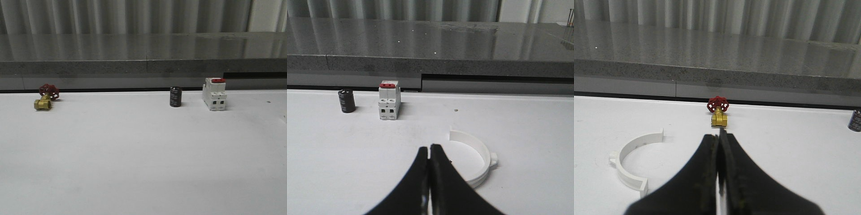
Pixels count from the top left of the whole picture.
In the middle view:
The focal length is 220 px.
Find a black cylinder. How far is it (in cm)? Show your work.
Position in the image: (346, 101)
Endpoints: (344, 89), (349, 113)
Apparent size = sqrt((349 - 344)^2 + (113 - 89)^2) = 25 px
Real size: about 5.3 cm
Depth = focal length * real size / apparent size = 220 * 5.3 / 25 = 46.6 cm
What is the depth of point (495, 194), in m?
0.31
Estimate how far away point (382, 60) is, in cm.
53.7
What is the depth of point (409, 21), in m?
1.01
